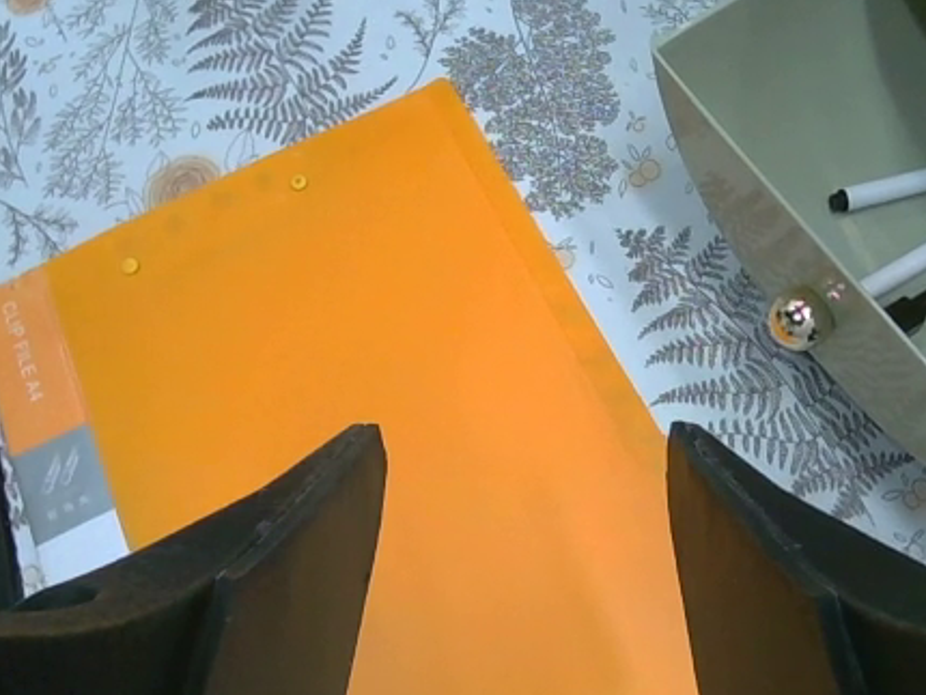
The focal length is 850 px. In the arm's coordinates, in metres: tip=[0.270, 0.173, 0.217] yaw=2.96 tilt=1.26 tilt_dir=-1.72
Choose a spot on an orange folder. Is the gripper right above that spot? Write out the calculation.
Orange folder: at (365, 278)
Where the gripper would land: (570, 575)
Offset right in the picture: about -0.091 m
Offset up in the picture: about 0.130 m
Picture right, in the arm's axes = (cos(yaw), sin(yaw)) = (cos(2.96), sin(2.96)) = (-0.984, 0.181)
Picture up, in the arm's axes = (-sin(yaw), cos(yaw)) = (-0.181, -0.984)
Move = offset right * picture right + offset up * picture up = -0.091 * (-0.984, 0.181) + 0.130 * (-0.181, -0.984) = (0.066, -0.144) m
Target = tip + move = (0.270, 0.173) + (0.066, -0.144) = (0.336, 0.029) m
Length of the move = sqrt(0.066^2 + (-0.144)^2) = 0.158 m
Lined up (within 0.02 m)? 0.158 >= 0.02, so no
